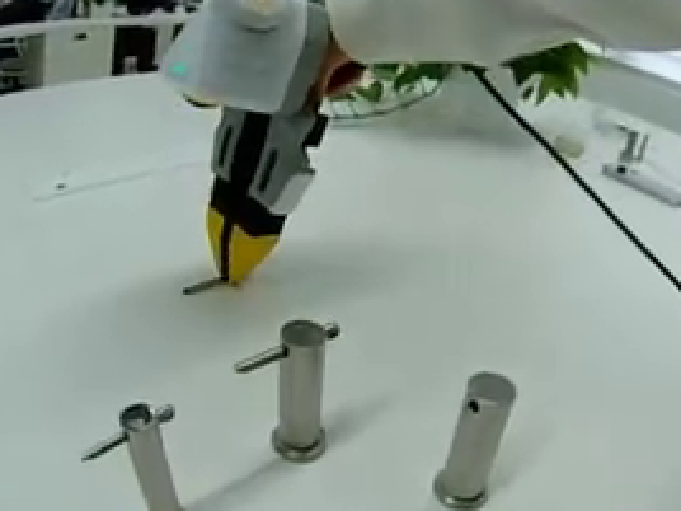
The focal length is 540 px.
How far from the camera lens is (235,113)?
332mm

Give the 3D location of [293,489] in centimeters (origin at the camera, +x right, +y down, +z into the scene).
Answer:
(-2.5, 10.1, 22.2)

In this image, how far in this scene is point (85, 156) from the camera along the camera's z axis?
22.63 inches

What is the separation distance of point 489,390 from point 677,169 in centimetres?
107.6

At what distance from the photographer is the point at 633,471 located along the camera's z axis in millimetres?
238

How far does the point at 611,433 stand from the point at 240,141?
0.937 ft

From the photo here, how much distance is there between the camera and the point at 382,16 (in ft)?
0.89

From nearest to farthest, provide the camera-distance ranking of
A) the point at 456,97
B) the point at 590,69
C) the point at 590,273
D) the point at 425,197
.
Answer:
the point at 590,273 < the point at 425,197 < the point at 456,97 < the point at 590,69

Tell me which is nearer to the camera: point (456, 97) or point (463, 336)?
point (463, 336)

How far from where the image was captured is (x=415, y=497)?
222 millimetres

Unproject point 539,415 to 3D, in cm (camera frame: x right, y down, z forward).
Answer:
(11.0, 9.0, 27.6)

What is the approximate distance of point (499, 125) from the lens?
2.931ft

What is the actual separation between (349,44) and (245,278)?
0.17 meters

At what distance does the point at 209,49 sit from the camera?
0.807ft

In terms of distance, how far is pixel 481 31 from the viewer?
0.875 ft

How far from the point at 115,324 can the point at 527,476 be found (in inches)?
10.01

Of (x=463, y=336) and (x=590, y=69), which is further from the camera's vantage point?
(x=590, y=69)

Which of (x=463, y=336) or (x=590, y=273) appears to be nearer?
(x=463, y=336)

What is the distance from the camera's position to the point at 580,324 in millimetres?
370

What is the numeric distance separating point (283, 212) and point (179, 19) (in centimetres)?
322.5

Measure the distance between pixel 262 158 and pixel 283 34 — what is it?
0.09m

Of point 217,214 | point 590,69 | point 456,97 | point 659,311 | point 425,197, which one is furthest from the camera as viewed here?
point 590,69

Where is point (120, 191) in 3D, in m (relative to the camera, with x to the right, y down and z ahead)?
(-0.217, -0.064, 0.492)
